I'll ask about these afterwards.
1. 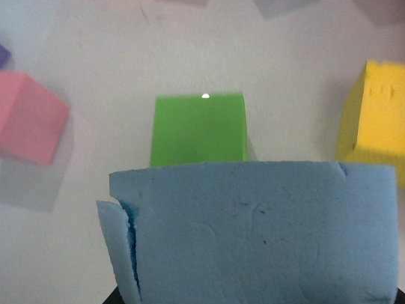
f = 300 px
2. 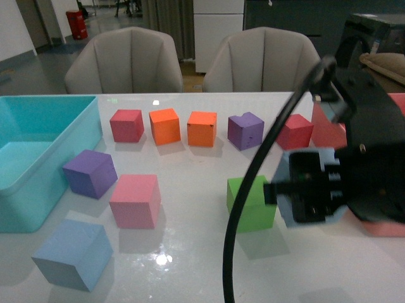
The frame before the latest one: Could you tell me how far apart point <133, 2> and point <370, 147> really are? About 28.7 centimetres.
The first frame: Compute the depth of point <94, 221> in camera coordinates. About 25.7 centimetres.
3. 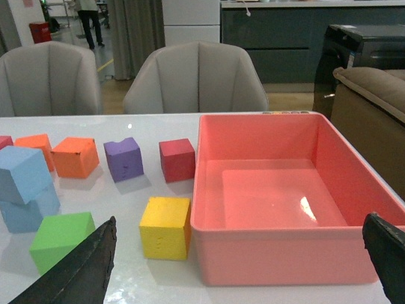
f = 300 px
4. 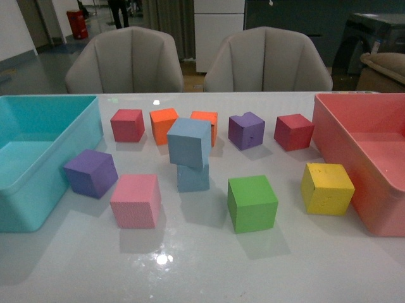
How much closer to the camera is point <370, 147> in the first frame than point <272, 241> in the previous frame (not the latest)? 14.7 centimetres.
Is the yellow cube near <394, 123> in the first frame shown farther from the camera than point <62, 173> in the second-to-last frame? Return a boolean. False
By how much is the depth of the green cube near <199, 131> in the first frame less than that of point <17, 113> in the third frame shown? 92.1 centimetres.
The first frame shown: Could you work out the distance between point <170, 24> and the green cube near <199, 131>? About 17.0 centimetres.
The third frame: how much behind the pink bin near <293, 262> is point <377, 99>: About 98.5 centimetres.
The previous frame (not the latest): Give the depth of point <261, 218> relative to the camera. About 48.3 centimetres.
